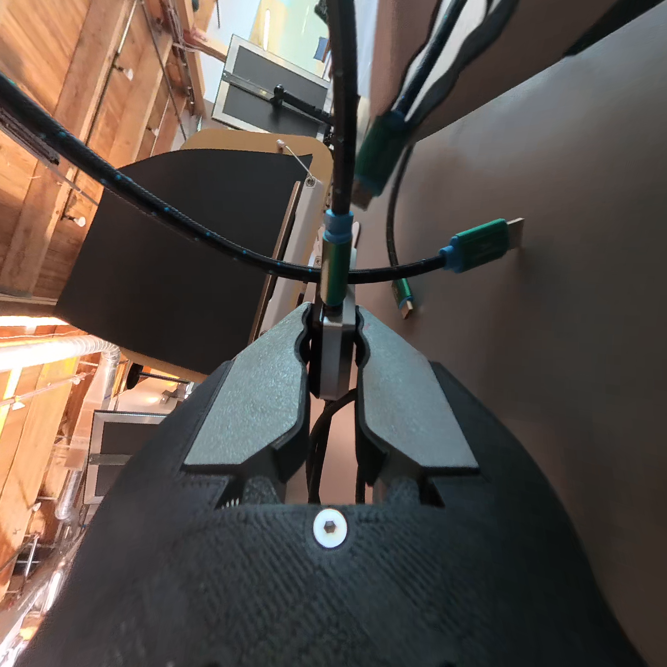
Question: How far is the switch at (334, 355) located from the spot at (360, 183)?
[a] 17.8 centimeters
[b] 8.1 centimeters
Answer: b

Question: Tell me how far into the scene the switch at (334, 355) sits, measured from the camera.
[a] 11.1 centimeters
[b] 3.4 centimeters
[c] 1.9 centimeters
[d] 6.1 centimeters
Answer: a

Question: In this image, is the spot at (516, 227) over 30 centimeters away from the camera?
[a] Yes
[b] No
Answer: b

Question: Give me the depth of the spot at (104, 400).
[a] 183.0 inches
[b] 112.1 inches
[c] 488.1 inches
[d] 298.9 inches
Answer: a

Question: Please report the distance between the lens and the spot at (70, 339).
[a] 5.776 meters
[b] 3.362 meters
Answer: b

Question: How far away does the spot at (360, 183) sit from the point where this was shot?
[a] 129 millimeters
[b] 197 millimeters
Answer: a

